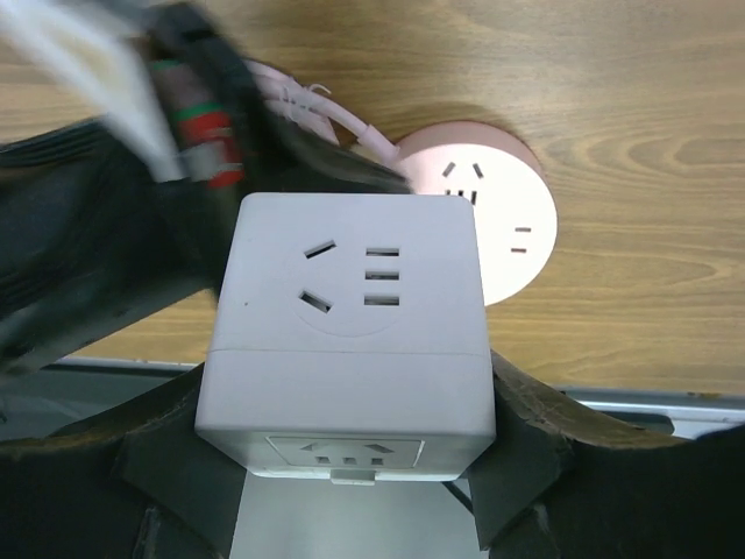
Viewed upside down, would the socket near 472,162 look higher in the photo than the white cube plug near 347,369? no
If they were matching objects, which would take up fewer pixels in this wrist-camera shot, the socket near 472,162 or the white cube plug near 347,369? the socket
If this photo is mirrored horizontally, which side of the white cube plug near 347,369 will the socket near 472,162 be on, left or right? left
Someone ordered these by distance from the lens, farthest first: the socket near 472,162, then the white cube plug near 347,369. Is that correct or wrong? correct
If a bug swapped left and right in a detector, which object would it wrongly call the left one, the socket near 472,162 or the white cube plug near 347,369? the socket
